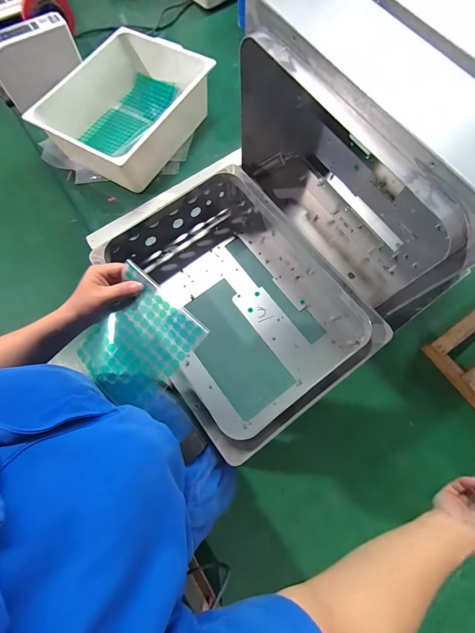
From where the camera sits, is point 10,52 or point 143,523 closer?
point 143,523

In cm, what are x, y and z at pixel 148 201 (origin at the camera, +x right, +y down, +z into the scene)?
(-21.1, -27.2, 68.0)

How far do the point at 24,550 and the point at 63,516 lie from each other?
2.4cm

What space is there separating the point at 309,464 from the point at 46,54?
1599 millimetres

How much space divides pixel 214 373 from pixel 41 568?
1.464 feet

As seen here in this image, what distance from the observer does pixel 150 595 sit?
0.19 meters

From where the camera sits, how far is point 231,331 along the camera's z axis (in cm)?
60.8

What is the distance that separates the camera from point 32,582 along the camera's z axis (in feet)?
0.50

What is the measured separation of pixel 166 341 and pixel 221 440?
18.6 cm

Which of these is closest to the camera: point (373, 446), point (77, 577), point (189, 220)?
point (77, 577)

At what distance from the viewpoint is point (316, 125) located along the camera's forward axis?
0.62m

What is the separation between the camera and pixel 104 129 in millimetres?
735

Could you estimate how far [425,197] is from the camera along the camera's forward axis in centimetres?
30.6

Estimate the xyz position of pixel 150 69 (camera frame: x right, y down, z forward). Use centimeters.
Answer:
(-22.3, -63.2, 73.5)

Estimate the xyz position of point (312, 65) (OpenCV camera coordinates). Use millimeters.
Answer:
(90, -304, 348)

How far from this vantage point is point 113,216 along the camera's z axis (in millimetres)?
670

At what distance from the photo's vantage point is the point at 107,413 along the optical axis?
271 mm

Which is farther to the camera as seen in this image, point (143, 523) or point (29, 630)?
point (143, 523)

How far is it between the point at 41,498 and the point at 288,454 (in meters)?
1.19

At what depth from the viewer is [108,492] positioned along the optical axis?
0.677 ft

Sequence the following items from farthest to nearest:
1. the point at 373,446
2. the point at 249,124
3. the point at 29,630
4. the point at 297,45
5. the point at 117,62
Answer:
the point at 373,446 → the point at 117,62 → the point at 249,124 → the point at 297,45 → the point at 29,630

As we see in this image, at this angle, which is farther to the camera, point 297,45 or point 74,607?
point 297,45

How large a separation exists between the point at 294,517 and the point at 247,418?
902 mm
